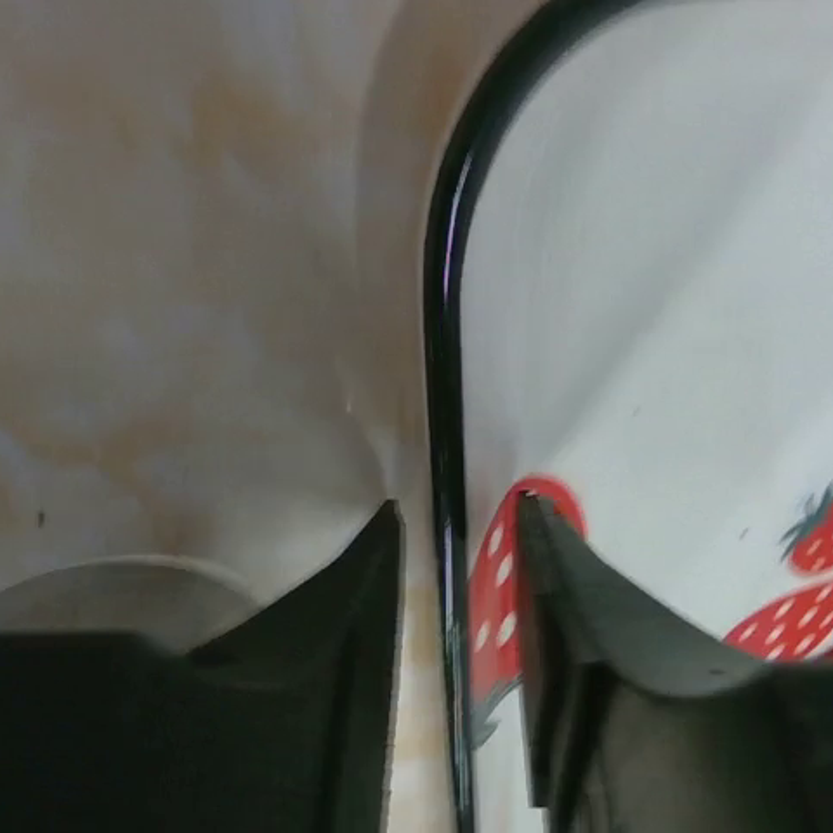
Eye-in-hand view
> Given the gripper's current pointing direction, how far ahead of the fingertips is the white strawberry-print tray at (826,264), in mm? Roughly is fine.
The approach-axis offset between the TCP and the white strawberry-print tray at (826,264) is 48 mm.
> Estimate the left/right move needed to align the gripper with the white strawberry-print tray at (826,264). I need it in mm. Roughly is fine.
The left/right displacement of the white strawberry-print tray at (826,264) relative to the tool tip is 77 mm to the right.
